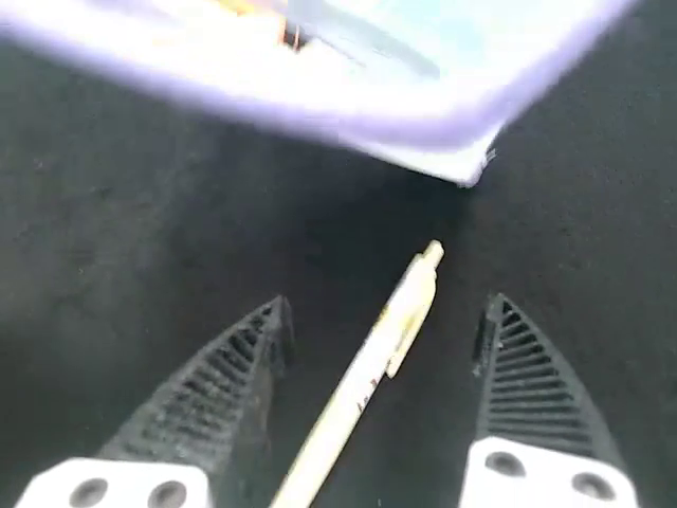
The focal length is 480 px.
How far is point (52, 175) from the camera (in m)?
0.229
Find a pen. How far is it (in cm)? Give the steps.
Pixel: (394, 321)
Opposite edges: (346, 369), (376, 387)
Apparent span = √((376 − 346)² + (387 − 369)²) = 35 px
Real span ≈ 1.4 cm
Depth = focal length × real span / apparent span = 480 × 1.4 / 35 = 19.2 cm
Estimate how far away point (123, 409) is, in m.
0.187
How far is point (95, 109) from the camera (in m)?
0.246
